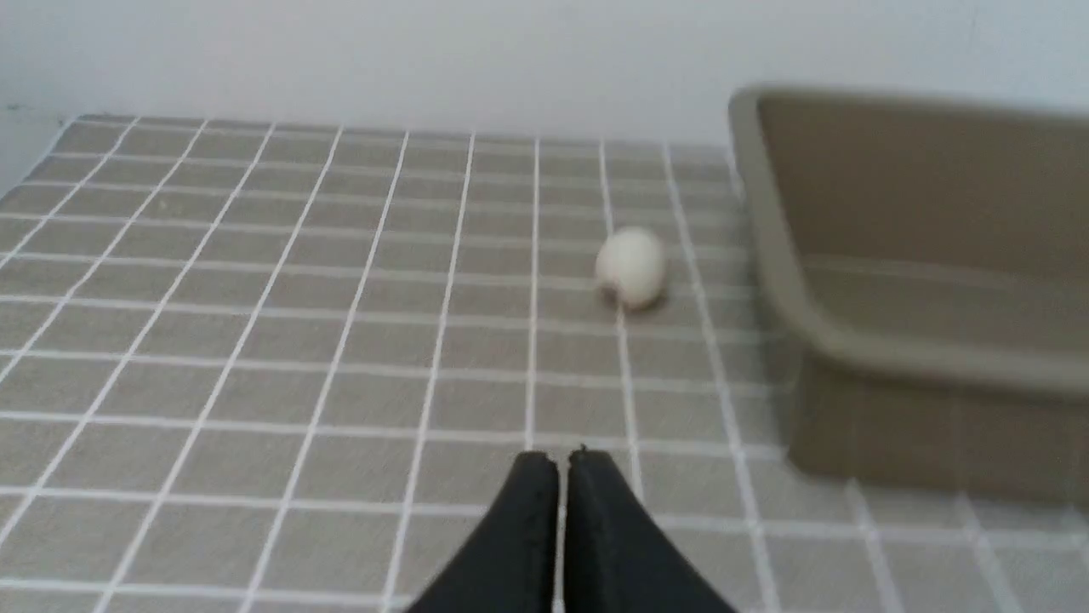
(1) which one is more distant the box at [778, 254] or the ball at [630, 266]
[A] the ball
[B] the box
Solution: [A]
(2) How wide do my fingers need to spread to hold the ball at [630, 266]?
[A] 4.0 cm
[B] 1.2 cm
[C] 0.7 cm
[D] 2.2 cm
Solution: [A]
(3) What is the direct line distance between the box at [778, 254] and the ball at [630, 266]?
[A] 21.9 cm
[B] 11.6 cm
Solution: [B]
